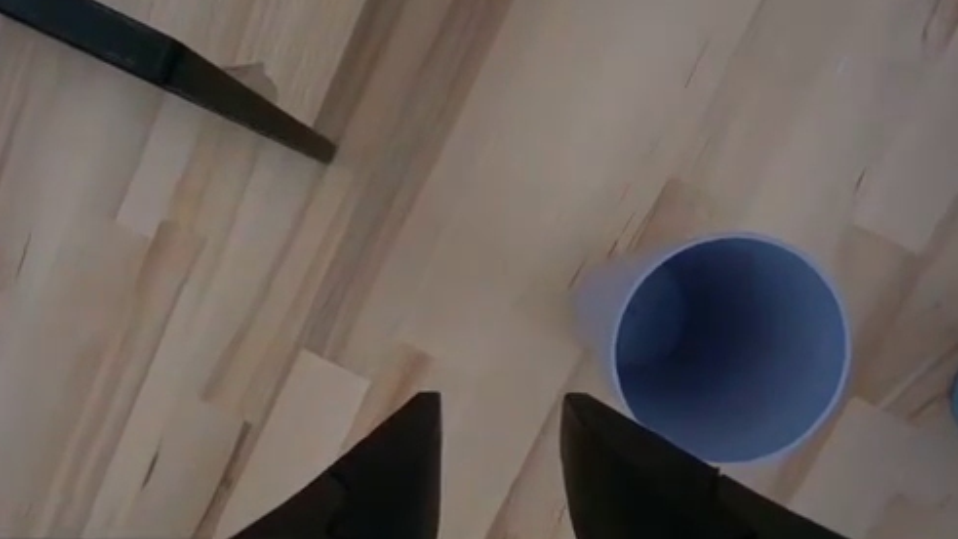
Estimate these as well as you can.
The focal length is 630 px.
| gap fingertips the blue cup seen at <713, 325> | 22 cm |
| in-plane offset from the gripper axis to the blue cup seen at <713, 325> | right by 11 cm; down by 5 cm |
